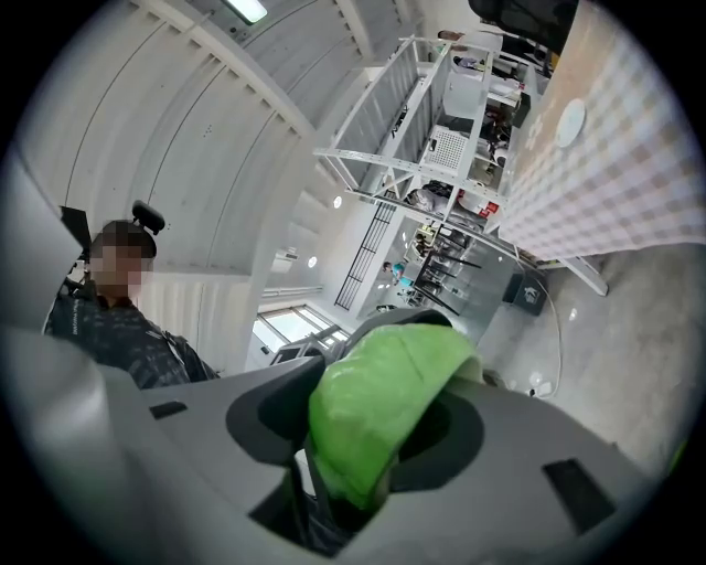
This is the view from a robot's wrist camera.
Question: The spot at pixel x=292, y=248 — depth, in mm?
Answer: 5606 millimeters from the camera.

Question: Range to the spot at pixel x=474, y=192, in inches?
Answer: 26.6 inches from the camera.

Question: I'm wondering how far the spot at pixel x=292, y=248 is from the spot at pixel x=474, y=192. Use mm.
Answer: I'd say 5688 millimeters.

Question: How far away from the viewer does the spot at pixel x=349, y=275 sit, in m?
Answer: About 7.416 meters.

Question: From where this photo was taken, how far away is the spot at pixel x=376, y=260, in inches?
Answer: It's roughly 276.0 inches from the lens.

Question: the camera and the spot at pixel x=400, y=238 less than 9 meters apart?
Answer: Yep.

